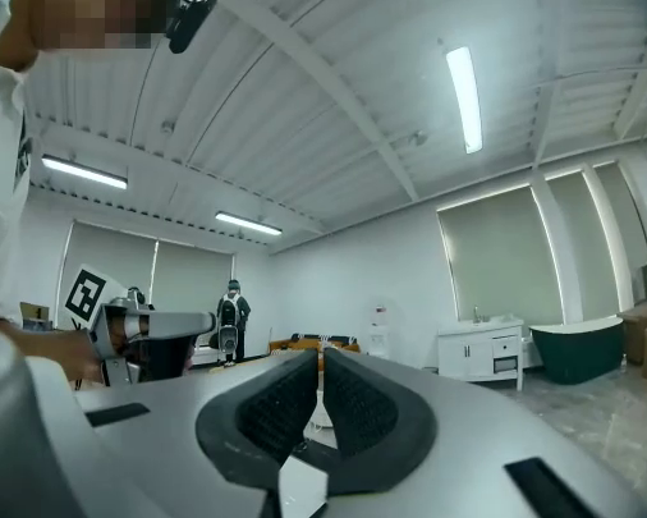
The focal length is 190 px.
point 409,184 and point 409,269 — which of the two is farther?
point 409,269

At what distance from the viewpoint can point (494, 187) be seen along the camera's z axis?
7.495ft

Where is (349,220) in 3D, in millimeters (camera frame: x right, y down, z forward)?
(496, -722, 3563)

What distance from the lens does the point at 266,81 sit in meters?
1.190

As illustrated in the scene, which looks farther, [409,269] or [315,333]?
[315,333]

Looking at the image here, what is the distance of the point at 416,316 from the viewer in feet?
9.066

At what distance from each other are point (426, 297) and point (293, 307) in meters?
2.855

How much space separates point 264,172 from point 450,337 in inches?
122.33

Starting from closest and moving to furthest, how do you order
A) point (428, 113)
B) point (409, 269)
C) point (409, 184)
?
point (428, 113) < point (409, 184) < point (409, 269)

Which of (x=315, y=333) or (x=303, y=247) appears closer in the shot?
(x=315, y=333)

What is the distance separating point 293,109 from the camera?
1493mm

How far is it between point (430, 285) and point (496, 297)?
38.52 inches

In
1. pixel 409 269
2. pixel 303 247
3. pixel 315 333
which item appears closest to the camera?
pixel 409 269

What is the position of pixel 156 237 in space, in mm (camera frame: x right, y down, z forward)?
(-3274, -408, 3062)

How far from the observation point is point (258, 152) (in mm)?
1978

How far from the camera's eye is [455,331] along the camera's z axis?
1957 mm

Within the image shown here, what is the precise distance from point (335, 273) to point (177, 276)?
128.72 inches

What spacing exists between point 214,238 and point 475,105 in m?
4.796

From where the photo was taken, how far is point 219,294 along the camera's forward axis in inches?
157.31

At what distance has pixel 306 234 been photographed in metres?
4.274

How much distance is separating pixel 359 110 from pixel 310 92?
460 mm

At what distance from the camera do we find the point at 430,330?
8.501ft

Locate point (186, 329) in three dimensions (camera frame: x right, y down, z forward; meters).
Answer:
(-0.172, 0.090, 0.205)
